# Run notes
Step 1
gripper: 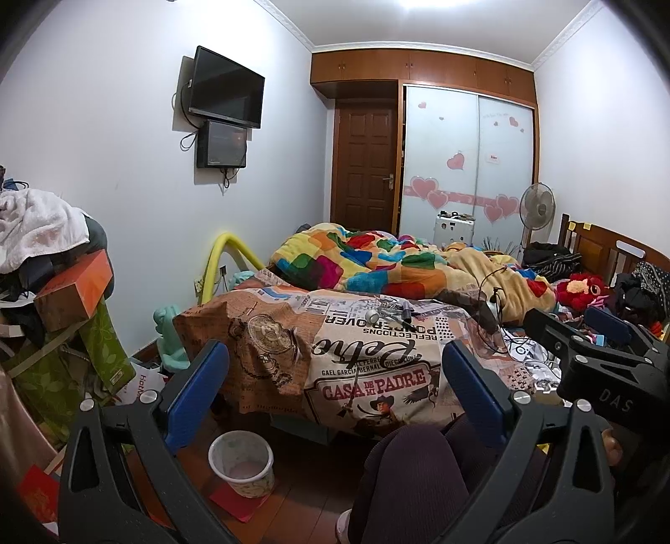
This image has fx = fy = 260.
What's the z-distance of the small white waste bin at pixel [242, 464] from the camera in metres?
About 0.63 m from the camera.
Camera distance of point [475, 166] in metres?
2.19 m, roughly.
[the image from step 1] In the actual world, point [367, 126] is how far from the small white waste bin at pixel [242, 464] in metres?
That's roughly 3.46 m.
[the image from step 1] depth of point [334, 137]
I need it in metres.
Close to 3.08 m.
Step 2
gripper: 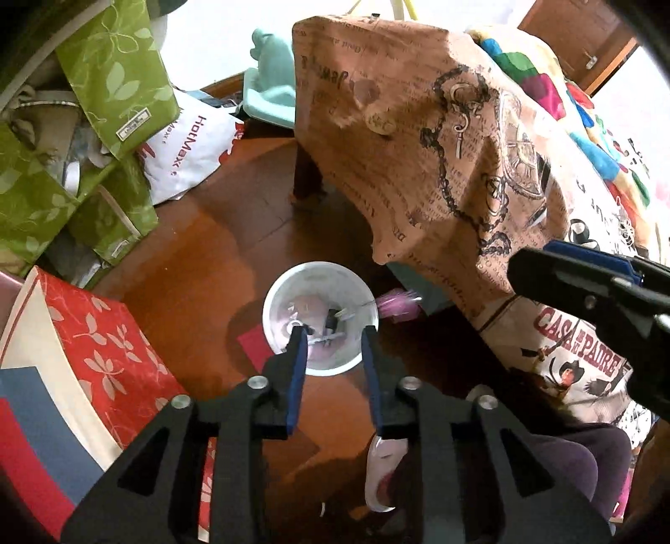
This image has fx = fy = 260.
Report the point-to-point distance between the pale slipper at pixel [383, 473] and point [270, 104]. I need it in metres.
Straight line: 0.97 m.
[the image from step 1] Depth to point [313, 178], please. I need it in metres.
2.93 m, roughly.
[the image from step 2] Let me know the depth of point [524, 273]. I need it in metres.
0.08 m.
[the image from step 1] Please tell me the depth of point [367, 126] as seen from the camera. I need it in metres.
About 2.93 m.
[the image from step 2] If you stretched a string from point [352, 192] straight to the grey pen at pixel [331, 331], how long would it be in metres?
About 0.31 m.
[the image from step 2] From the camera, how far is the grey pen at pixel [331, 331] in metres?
The grey pen at pixel [331, 331] sits about 0.56 m away.
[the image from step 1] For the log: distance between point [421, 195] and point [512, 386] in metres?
Estimated: 2.25 m.
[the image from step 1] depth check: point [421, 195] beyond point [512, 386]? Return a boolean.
true
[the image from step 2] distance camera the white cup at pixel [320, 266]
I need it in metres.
0.42 m.
